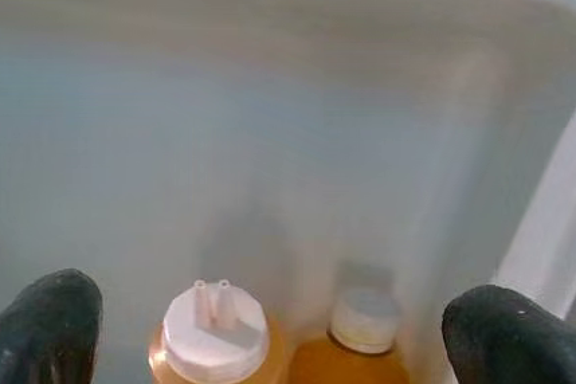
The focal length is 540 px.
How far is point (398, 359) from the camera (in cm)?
23.7
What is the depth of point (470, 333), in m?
0.09
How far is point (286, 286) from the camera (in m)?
0.27
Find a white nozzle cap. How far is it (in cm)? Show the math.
Pixel: (214, 337)
Endpoints: (163, 333), (267, 333)
Span in pixels = 267 - 163 = 104 px
Actual span ≈ 4.0 cm
Depth = focal length × actual span / span in pixels = 540 × 4.0 / 104 = 20.8 cm
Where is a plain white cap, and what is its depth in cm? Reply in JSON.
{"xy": [365, 320], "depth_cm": 22.0}
